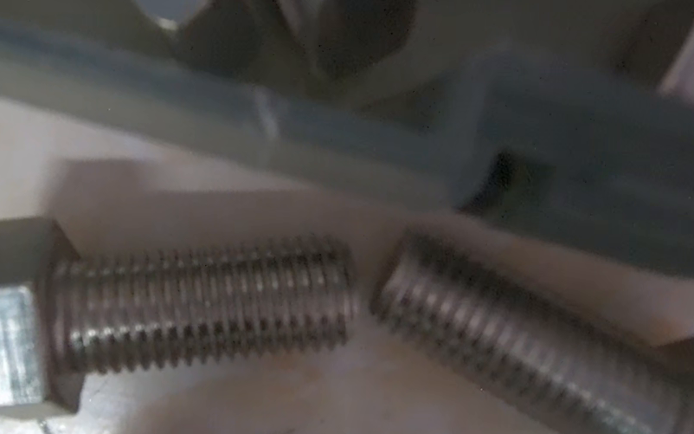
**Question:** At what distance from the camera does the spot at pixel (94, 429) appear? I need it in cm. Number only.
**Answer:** 8.9

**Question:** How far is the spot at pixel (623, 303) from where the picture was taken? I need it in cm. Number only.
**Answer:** 9.6

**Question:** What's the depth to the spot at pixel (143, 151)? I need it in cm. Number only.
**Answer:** 8.7

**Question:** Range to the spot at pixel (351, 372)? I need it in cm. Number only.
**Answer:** 9.3

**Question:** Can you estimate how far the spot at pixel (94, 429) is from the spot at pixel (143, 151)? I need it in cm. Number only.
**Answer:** 4.4

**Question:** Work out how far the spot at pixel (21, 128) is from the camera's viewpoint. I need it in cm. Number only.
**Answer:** 8.4

